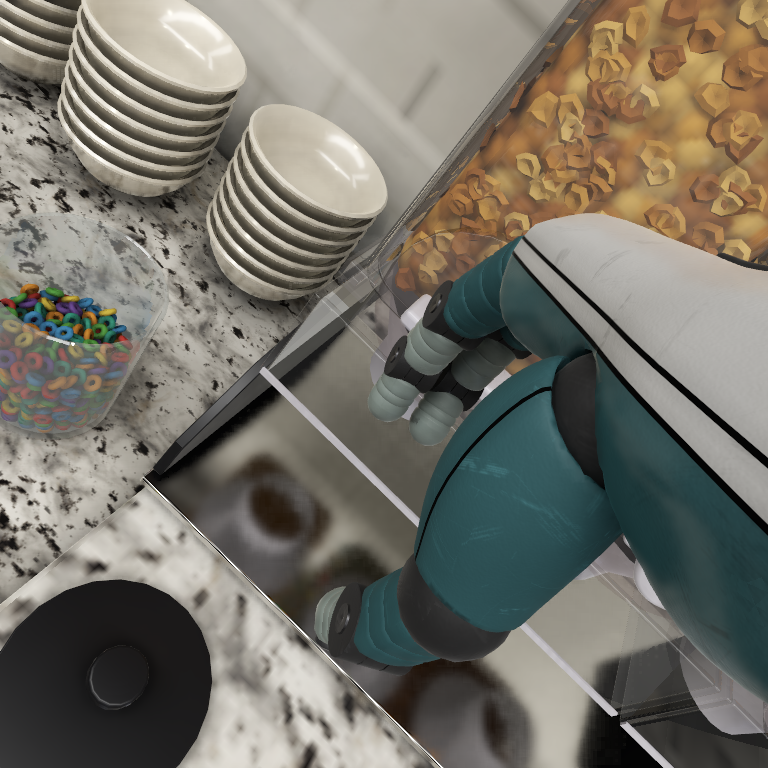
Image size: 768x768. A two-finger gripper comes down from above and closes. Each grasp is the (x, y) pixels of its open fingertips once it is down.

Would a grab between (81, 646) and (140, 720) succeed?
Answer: Yes

